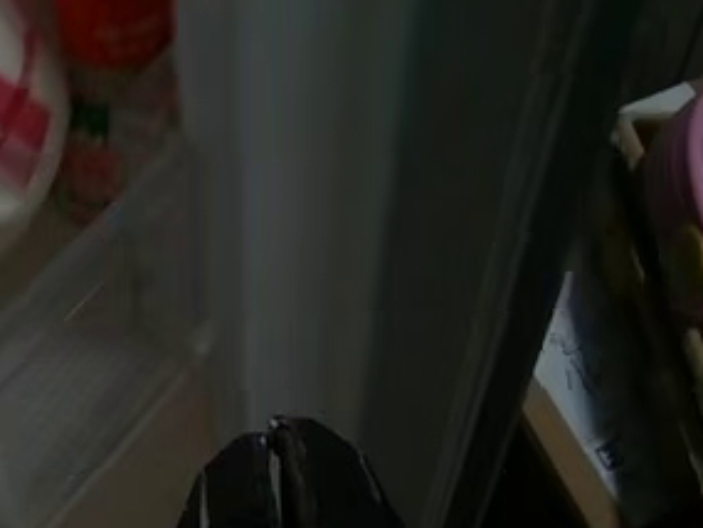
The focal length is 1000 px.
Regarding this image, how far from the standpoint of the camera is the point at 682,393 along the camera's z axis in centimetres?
54.7

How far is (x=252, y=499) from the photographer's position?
0.090 m

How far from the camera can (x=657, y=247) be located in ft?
1.892

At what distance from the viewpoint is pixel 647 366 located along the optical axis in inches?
23.93
